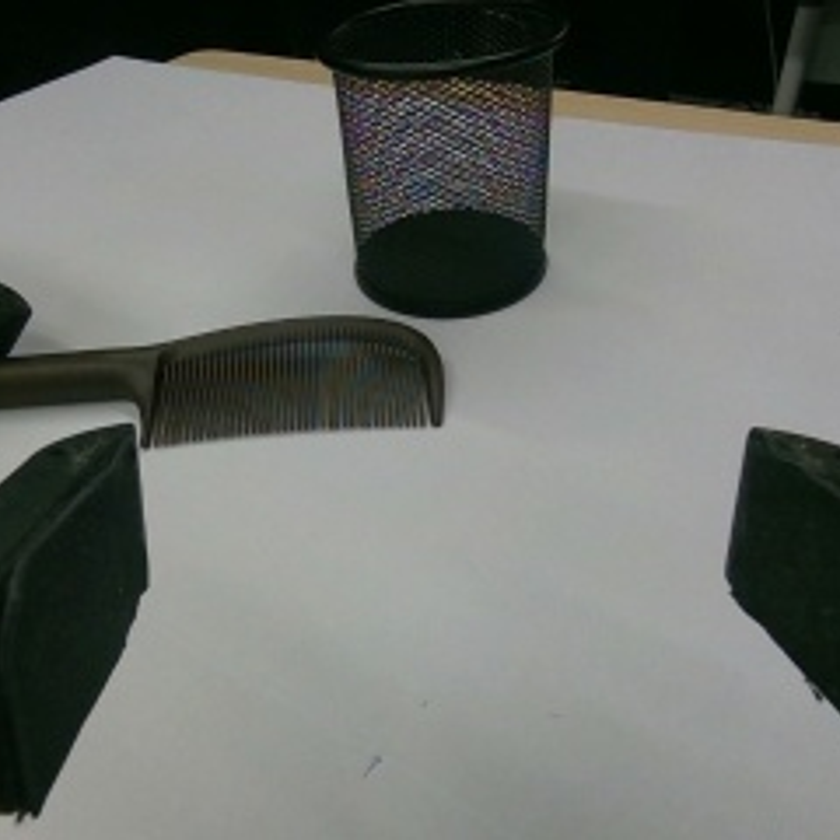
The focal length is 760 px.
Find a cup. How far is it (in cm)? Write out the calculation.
Position in the image: (425, 183)
Opposite edges: (344, 159), (547, 159)
Size in the image = 547 − 344 = 203 px
True size ≈ 7.5 cm
Distance = focal length × true size / size in the image = 760 × 7.5 / 203 = 28.1 cm
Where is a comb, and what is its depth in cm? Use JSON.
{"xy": [341, 372], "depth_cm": 28.3}
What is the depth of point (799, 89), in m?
1.463
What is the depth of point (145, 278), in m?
0.357
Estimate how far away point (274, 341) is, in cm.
29.5
